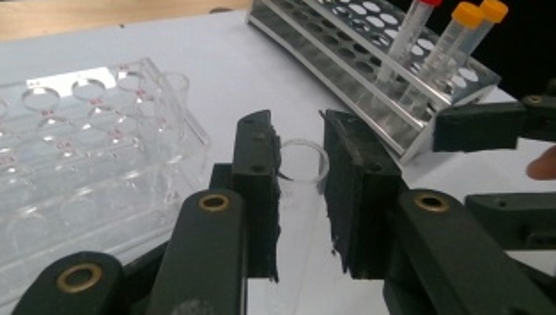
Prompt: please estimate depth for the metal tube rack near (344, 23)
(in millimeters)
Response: 345 millimeters

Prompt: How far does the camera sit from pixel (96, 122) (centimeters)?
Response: 18.9 centimeters

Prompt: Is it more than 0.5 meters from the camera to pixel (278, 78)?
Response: no

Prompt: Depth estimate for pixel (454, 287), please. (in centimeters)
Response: 5.4 centimeters

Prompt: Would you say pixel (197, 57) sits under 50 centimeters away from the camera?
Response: yes

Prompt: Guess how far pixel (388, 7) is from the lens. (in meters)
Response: 0.401 meters

